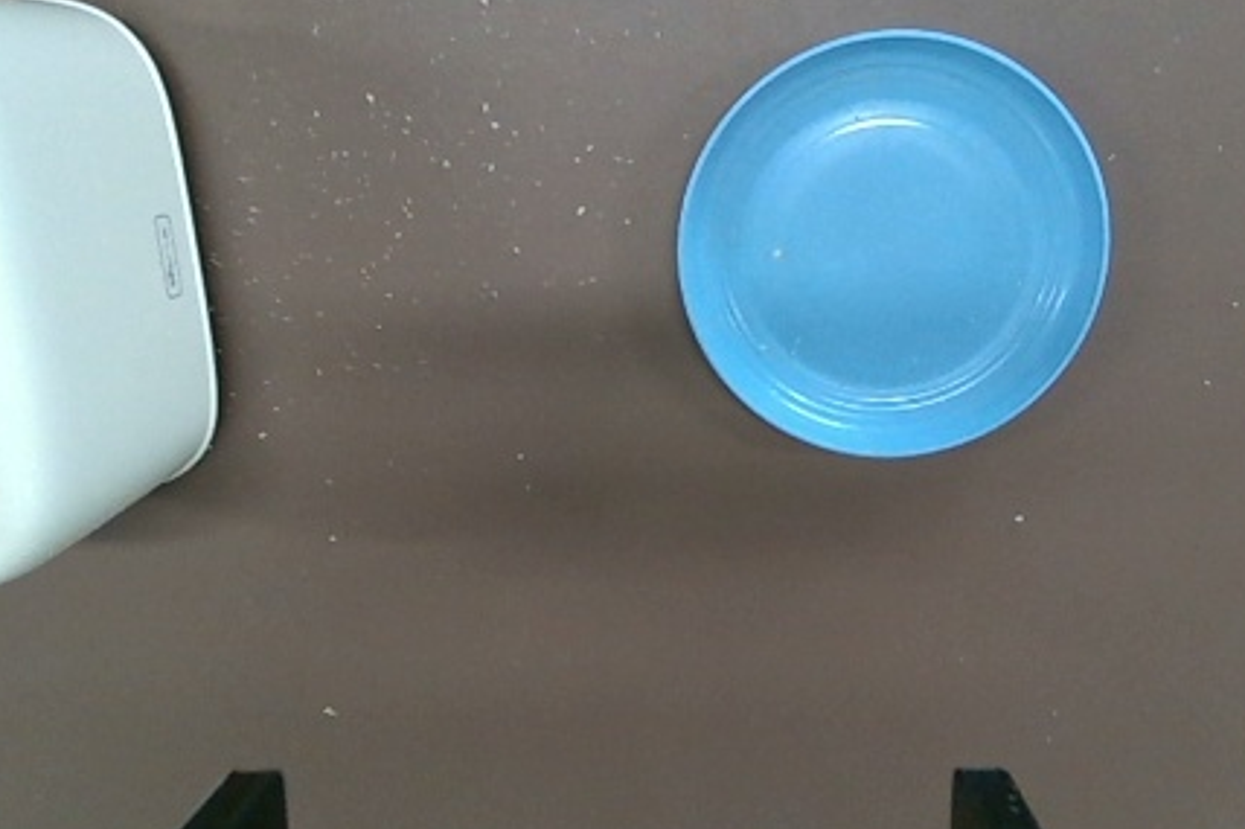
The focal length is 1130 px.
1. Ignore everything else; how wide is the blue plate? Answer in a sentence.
The real-world width of the blue plate is close to 19.7 cm.
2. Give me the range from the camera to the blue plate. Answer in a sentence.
The photo places the blue plate at a depth of 53.4 cm.
